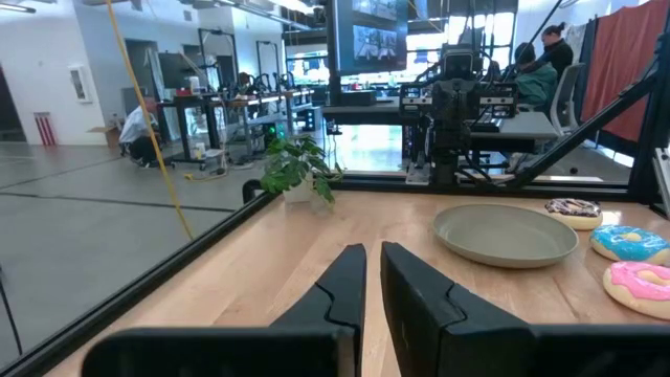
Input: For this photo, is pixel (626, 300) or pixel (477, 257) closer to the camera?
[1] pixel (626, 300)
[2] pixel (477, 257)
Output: [1]
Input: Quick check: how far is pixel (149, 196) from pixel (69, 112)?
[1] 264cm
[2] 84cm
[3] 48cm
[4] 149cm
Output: [1]
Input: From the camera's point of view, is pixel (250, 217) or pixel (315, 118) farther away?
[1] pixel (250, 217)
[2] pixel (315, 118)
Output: [2]
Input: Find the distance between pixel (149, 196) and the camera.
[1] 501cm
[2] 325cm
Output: [2]
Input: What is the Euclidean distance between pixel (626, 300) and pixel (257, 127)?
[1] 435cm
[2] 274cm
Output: [1]
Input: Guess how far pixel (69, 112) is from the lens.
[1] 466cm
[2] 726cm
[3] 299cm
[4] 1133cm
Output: [1]
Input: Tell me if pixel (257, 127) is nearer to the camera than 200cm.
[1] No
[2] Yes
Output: [1]
